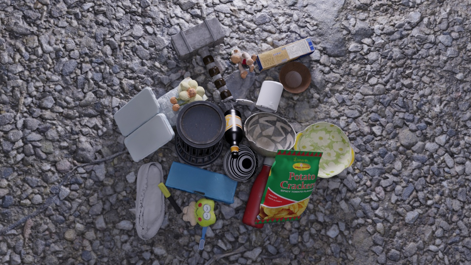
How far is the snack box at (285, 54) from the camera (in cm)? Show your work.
Edges: (257, 63), (313, 44)
Physical size ≈ 21.0 cm
Size in the image = √((313 − 257)² + (63 − 44)²) = 59 px
Focal length ≈ 340 px
Distance = focal length × physical size ÷ size in the image = 340 × 21.0 ÷ 59 = 121.0 cm
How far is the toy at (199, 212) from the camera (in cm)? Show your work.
Edges: (182, 216), (216, 216)
Physical size ≈ 11.0 cm
Size in the image = 216 − 182 = 34 px
Distance = focal length × physical size ÷ size in the image = 340 × 11.0 ÷ 34 = 110.0 cm
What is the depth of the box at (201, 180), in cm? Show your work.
Edges: (168, 173), (235, 192)
Physical size ≈ 23.2 cm
Size in the image = √((235 − 168)² + (192 − 173)²) = 70 px
Distance = focal length × physical size ÷ size in the image = 340 × 23.2 ÷ 70 = 112.7 cm
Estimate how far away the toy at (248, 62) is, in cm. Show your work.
Edges: (230, 59), (254, 66)
Physical size ≈ 8.9 cm
Size in the image = √((254 − 230)² + (66 − 59)²) = 25 px
Distance = focal length × physical size ÷ size in the image = 340 × 8.9 ÷ 25 = 121.0 cm
